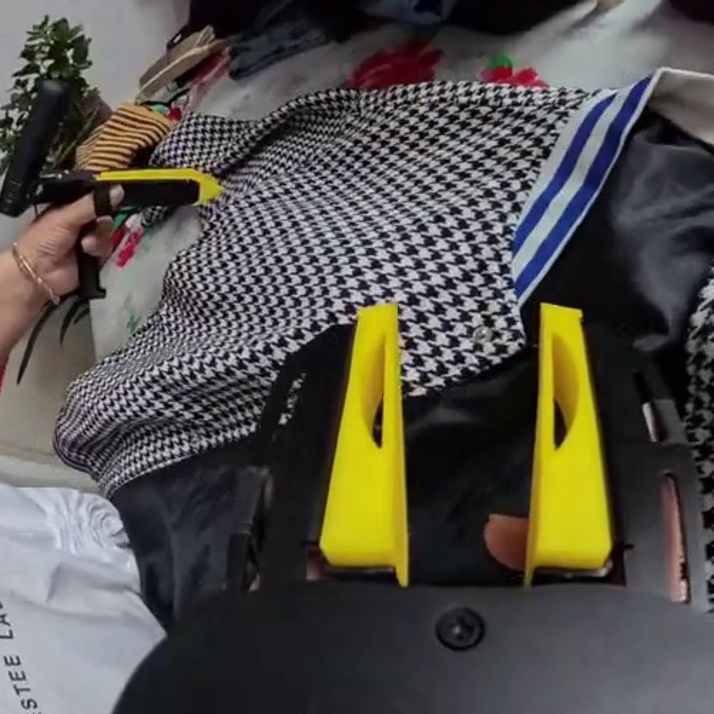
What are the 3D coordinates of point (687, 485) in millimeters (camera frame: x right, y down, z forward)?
(61, 27, 57)

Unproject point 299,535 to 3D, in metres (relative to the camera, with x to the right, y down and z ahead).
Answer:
(-0.011, 0.032, 0.069)

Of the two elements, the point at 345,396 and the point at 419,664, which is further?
the point at 345,396

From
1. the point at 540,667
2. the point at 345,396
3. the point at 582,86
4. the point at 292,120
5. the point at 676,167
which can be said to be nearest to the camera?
the point at 540,667

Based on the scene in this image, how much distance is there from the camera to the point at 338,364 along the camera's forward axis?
101mm

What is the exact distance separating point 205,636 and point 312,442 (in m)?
0.04

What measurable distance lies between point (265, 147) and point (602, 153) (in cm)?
38.0

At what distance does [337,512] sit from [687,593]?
0.06 m

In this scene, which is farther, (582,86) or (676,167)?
(582,86)

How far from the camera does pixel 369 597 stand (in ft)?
0.17

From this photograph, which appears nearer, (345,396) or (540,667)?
(540,667)

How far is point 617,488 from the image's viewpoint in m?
0.06

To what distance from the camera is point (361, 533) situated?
6.8 cm

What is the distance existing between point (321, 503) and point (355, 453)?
0.01 metres

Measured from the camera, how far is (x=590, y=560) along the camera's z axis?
5.4 centimetres

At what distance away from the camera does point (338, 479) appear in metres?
0.08

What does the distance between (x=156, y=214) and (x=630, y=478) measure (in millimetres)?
659

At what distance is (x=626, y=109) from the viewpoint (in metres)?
0.17

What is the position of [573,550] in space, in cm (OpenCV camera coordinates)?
(3.4, 3.3, 5.5)

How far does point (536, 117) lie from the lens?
0.693 ft

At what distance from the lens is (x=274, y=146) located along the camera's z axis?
16.70 inches

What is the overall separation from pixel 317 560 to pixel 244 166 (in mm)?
474

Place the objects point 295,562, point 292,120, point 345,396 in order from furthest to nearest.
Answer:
point 292,120 > point 345,396 > point 295,562
